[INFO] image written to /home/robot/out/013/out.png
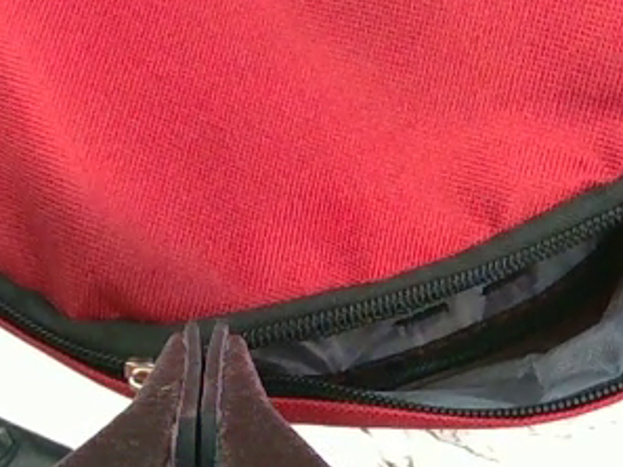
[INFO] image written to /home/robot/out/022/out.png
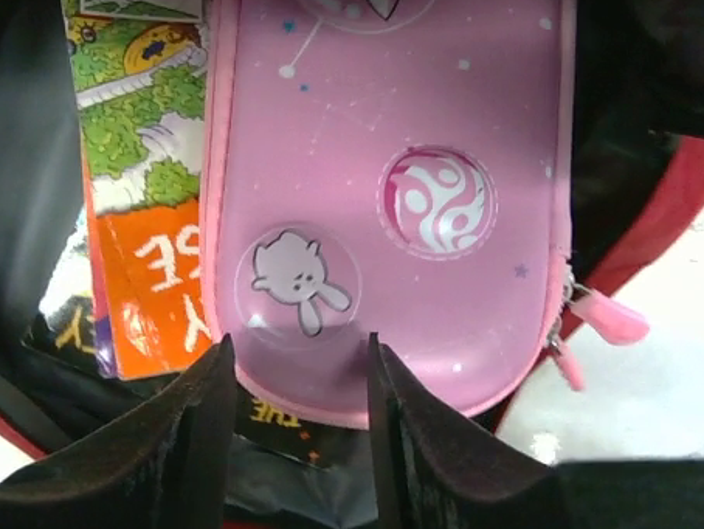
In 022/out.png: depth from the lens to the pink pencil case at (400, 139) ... 16 cm
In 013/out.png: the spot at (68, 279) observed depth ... 18 cm
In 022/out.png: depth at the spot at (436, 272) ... 16 cm
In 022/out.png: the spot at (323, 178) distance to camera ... 16 cm
